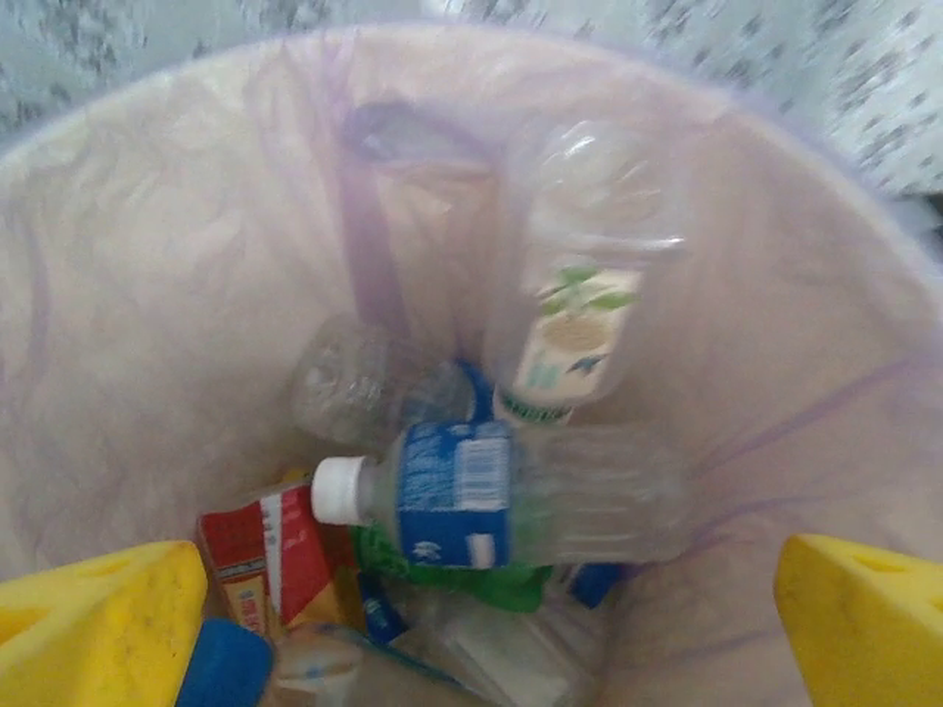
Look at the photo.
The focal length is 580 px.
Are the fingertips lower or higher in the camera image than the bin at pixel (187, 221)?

lower

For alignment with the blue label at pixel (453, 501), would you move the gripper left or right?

left

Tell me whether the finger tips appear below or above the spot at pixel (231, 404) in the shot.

below

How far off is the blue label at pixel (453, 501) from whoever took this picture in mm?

232

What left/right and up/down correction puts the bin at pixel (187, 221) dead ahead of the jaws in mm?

109 to the left, 25 up

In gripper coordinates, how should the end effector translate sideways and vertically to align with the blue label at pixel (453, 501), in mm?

13 to the left, 82 down

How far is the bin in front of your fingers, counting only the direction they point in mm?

140

